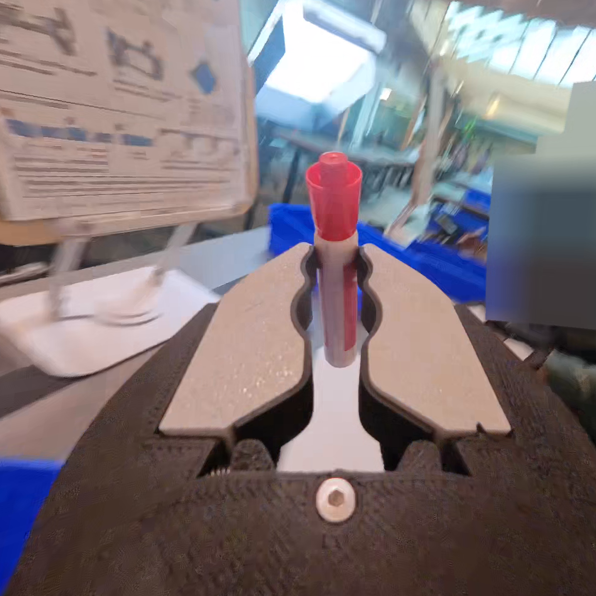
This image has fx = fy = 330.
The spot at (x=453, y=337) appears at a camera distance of 81 mm.
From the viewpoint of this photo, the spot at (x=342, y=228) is 115 mm away.
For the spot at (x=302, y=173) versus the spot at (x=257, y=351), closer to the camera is the spot at (x=257, y=351).
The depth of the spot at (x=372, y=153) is 4675 mm.
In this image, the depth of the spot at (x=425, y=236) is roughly 1277 mm.
